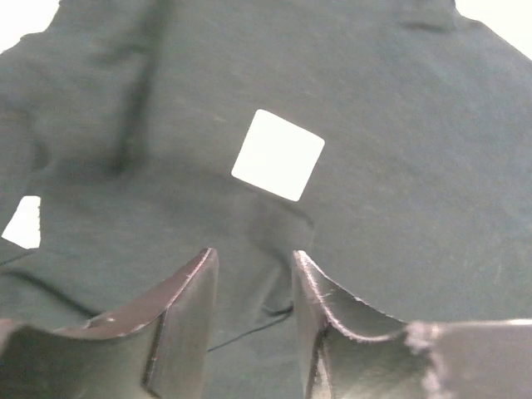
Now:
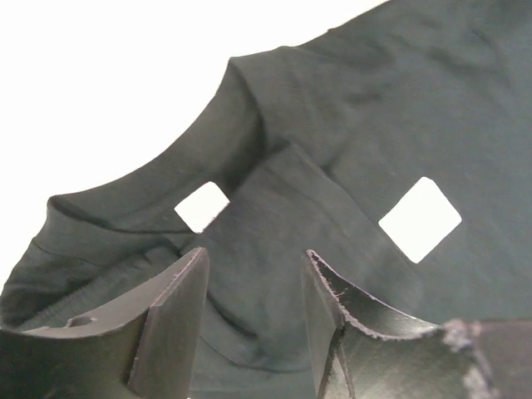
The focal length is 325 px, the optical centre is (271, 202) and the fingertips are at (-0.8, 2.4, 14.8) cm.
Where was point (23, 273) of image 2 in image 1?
out of view
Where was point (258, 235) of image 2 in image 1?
[91, 231]
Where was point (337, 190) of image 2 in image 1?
[161, 160]
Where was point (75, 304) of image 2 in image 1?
out of view
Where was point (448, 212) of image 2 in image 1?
[306, 137]
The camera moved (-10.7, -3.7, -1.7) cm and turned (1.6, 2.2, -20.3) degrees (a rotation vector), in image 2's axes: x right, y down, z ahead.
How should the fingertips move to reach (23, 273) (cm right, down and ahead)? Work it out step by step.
Same point in image 1: out of view, so can't triangulate
Depth by eye ≈ 19.5 cm
Right of the camera ≈ -15.1 cm
Down from the camera ≈ 4.4 cm
Offset = (right, down, depth) - fingertips = (-15.1, 4.4, 19.5) - (-0.8, 2.4, 14.8) = (-14.3, 2.0, 4.7) cm
Between the fingers? no
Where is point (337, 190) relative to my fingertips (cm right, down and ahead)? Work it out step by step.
Same point in image 1: (161, 160)
Lens distortion: small
Corrected for the turn = (161, 160) rotated by (-1.6, -2.2, 20.3) degrees = (168, 131)
Disparity in x = 168 - 337 = -169 px
Pixels from centre = 168 - 271 = -103 px
Depth = (focal length * move right - pixels from centre * move ahead) / disparity = (325 * (-10.7) - (-103) * (-1.7)) / (-169) = (-3477.5 - 175.1) / (-169) = -3652.6 / (-169) = 21.6 cm
Right of the camera = (x - centre x) * depth / focal length = (337 - 271) * 21.6 / 325 = 4.4 cm
Down from the camera = (y - centre y) * depth / focal length = (190 - 202) * 21.6 / 325 = -0.8 cm
Offset = (right, down, depth) - fingertips = (4.4, -0.8, 21.6) - (-0.8, 2.4, 14.8) = (5.2, -3.2, 6.8) cm
Between the fingers? no
